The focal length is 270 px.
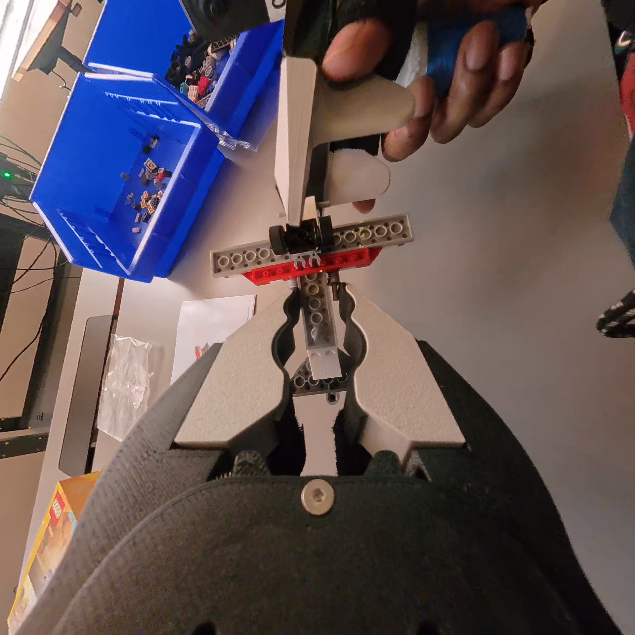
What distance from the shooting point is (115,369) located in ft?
1.283

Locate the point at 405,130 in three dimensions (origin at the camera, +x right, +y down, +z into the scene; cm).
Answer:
(4.9, -10.4, 14.8)

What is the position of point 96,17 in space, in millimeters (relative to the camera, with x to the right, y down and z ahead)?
(-1872, -2546, 2260)

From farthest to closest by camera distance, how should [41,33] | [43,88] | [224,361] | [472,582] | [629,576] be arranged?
[43,88], [41,33], [629,576], [224,361], [472,582]

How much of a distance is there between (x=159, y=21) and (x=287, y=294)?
1.951 ft

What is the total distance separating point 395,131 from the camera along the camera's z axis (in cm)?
15.3

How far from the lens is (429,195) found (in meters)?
0.213

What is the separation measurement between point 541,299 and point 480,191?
87 mm

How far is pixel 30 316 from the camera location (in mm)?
1740

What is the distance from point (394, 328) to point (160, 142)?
551 millimetres

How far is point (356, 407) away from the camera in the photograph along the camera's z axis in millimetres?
72

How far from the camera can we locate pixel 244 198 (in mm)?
326

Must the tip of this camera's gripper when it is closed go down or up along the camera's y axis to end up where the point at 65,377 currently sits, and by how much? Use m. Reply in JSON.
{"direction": "down", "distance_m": 0.127}

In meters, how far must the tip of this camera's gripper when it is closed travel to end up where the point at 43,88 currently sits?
3.319

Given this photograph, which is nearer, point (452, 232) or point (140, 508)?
point (140, 508)

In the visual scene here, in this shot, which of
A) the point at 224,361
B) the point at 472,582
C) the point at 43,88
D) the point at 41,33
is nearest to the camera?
the point at 472,582

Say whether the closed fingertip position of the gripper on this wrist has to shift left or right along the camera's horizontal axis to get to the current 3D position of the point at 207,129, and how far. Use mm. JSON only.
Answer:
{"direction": "left", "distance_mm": 128}

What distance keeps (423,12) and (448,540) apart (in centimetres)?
21.1

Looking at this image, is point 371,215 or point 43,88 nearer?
point 371,215

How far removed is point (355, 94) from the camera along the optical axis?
4.68 inches

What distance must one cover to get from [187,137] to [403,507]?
47.5 centimetres

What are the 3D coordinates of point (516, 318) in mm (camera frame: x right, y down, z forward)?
(128, 1, 171)

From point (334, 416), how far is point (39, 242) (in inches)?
96.58

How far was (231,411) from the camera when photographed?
0.233ft

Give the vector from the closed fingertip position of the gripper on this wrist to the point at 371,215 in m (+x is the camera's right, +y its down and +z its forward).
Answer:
(0.048, -0.074, 0.083)

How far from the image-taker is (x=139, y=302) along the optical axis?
15.96 inches
